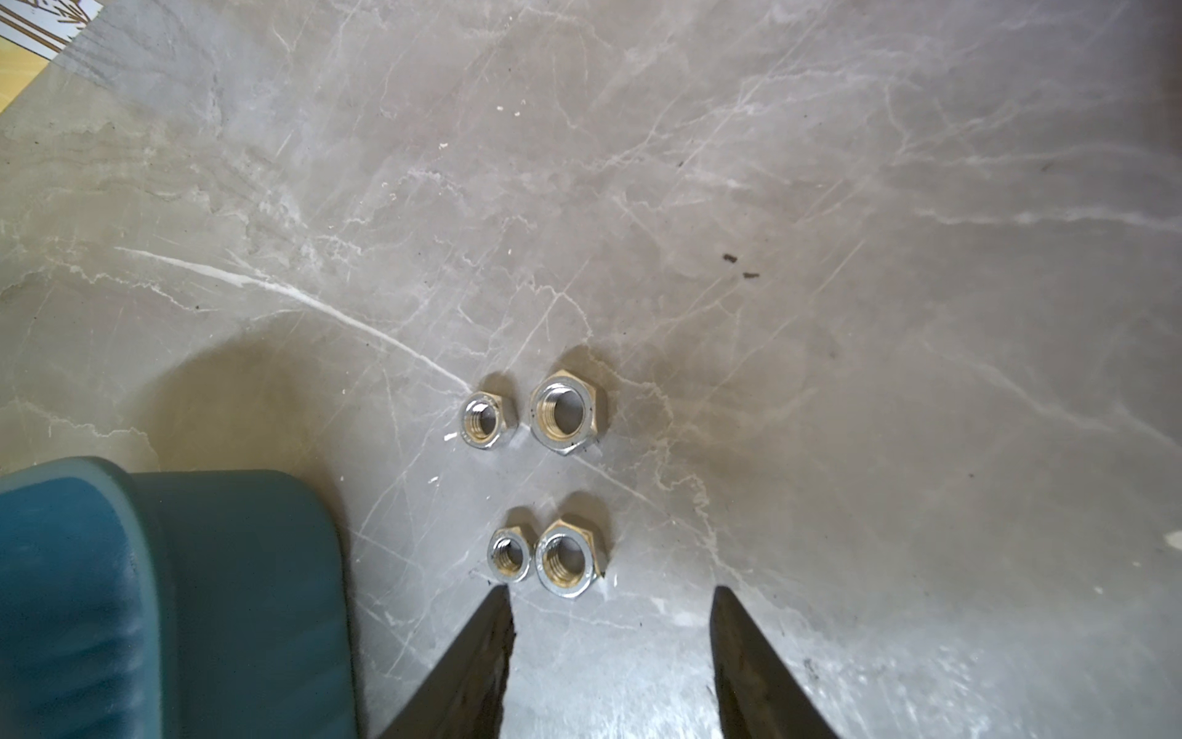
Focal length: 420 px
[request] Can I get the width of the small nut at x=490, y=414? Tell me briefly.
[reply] I'd estimate 22 millimetres.
